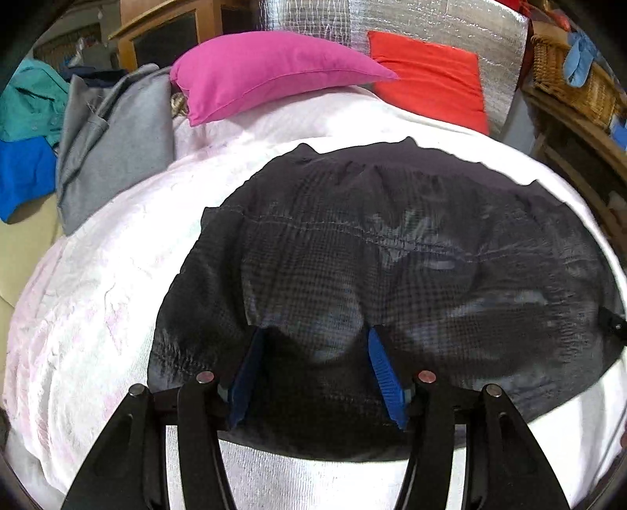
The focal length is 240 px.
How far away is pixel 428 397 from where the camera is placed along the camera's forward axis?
0.063 metres

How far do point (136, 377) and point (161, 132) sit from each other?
1.322 ft

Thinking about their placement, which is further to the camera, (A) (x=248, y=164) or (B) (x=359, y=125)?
(B) (x=359, y=125)

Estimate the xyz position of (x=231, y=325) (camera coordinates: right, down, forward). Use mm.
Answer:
(-42, 29, 116)

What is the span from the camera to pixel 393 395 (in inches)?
2.89

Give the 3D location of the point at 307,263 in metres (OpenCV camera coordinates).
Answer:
(-0.003, -0.003, 0.137)

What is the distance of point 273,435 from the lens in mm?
87

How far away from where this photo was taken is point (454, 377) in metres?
0.096

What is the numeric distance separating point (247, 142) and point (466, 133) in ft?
1.653

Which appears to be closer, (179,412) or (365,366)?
(179,412)

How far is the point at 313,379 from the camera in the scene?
0.336 ft

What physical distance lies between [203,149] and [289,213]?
33.1 centimetres

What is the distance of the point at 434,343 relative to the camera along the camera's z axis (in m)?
0.108

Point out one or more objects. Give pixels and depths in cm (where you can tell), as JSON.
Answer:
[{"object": "white textured cover", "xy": [98, 314]}, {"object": "red cushion", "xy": [432, 79], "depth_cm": 48.4}, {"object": "bright pink pillow", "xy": [270, 75], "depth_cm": 26.3}, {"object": "wicker basket", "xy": [567, 86]}, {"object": "grey folded garment", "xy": [113, 145]}]

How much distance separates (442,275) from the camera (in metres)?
0.134

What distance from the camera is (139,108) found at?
293mm

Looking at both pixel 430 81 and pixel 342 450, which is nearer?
pixel 342 450
